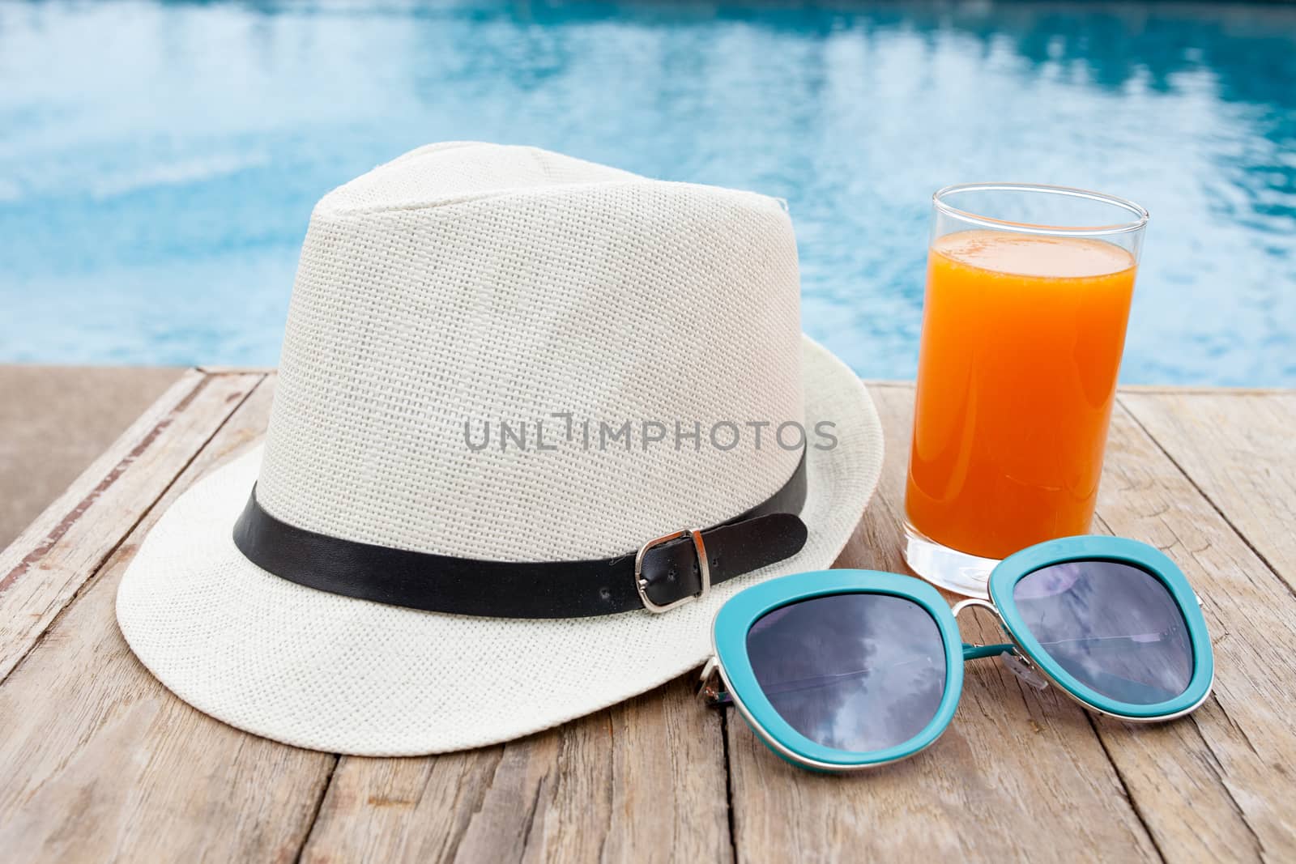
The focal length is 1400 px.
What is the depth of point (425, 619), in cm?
42.1
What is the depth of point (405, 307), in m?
0.410
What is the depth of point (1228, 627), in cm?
46.4
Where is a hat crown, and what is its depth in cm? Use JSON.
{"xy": [533, 358], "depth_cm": 40.9}
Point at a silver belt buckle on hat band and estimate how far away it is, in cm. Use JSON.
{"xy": [700, 566], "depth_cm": 43.6}
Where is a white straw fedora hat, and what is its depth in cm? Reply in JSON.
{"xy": [505, 460], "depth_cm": 41.1}
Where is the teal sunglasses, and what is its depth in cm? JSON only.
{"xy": [915, 649], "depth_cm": 41.4}
